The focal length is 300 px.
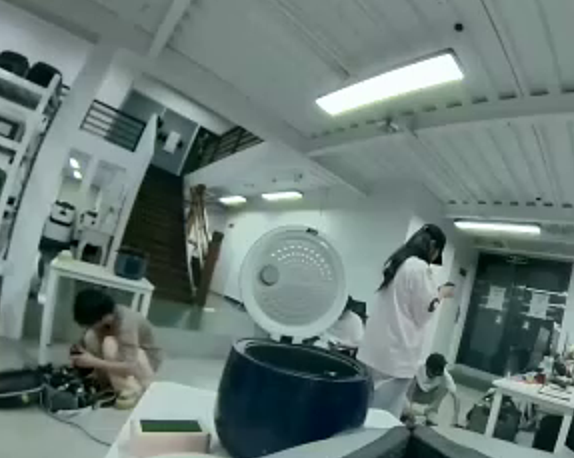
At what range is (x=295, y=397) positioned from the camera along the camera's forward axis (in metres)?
0.428

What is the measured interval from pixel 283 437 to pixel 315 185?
4.891 metres

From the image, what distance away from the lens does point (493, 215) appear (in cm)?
340.9

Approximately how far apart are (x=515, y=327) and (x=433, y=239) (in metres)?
3.620

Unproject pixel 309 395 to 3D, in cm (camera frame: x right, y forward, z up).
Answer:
(2.0, 42.8, -25.1)

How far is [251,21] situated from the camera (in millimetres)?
2347

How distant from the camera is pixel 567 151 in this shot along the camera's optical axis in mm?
1922

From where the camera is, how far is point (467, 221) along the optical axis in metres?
3.519

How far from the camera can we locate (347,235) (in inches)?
176.24

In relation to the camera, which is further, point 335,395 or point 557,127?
point 557,127

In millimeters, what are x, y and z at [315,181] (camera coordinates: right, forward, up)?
(437, 5101, 792)

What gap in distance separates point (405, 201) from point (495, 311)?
2.438 m

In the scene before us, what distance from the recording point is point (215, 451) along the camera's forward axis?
0.493 metres

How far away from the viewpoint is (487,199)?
344.2 cm

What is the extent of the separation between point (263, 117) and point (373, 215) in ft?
6.365

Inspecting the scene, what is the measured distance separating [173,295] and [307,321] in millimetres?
4886

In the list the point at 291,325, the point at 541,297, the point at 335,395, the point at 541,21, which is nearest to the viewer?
the point at 335,395

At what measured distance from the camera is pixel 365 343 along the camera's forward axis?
1562mm

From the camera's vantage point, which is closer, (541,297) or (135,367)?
(135,367)

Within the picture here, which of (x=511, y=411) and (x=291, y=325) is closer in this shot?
(x=291, y=325)

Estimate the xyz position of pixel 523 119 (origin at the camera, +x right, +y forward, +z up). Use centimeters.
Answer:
(163.2, 174.0, 90.4)

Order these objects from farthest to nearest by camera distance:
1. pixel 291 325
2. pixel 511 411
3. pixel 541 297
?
1. pixel 541 297
2. pixel 511 411
3. pixel 291 325

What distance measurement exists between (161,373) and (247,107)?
2782 millimetres
